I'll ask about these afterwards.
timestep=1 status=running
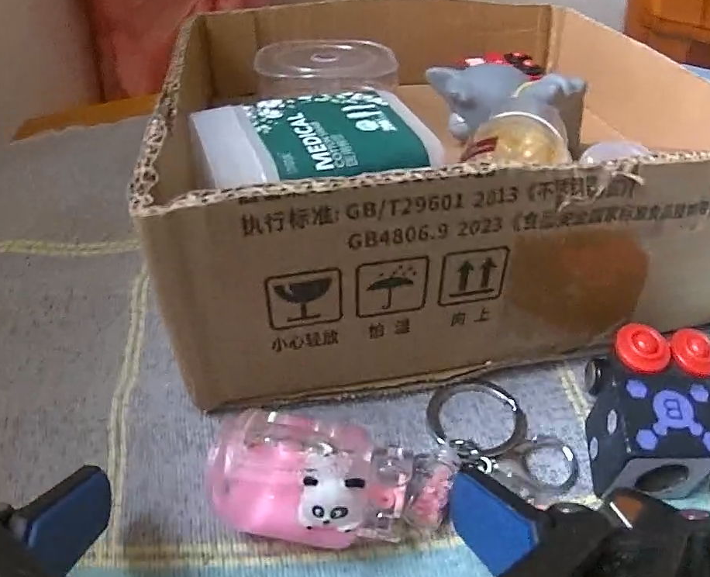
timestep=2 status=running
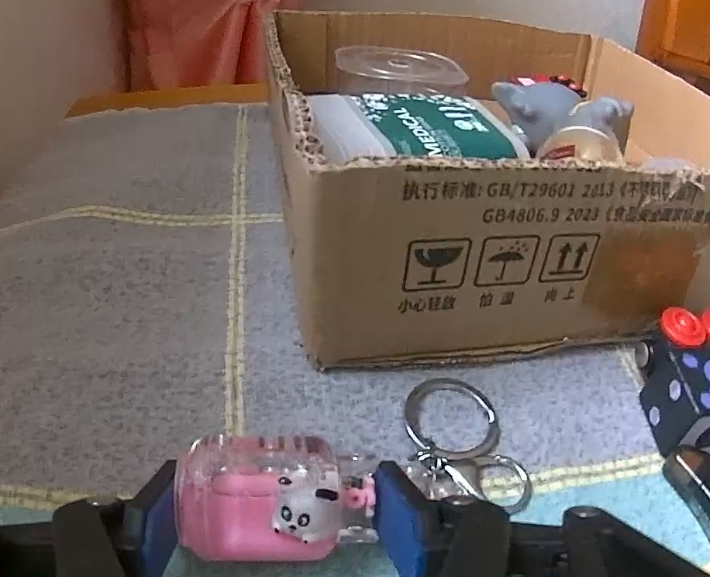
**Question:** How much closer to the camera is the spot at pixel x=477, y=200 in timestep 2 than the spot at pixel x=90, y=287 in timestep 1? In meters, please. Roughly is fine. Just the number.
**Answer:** 0.06

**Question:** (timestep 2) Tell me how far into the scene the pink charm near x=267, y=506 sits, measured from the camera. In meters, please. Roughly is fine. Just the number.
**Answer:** 0.12

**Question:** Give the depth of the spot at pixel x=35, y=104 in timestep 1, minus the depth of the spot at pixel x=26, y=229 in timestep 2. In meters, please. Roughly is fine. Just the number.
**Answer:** 0.26

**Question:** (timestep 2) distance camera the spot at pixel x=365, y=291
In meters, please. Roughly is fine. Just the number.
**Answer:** 0.17

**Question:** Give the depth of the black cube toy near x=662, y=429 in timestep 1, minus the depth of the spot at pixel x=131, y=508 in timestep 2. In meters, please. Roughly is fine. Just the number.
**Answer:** 0.04

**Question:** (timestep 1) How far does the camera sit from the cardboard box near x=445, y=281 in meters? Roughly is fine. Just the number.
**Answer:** 0.16

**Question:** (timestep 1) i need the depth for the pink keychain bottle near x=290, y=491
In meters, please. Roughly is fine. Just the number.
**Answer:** 0.13

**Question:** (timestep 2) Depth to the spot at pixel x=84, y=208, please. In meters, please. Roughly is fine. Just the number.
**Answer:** 0.26

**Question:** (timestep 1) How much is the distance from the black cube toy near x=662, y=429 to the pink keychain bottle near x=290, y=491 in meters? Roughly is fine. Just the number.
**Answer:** 0.10

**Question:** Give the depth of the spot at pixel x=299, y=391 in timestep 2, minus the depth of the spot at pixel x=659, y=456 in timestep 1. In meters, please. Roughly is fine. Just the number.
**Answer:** 0.05

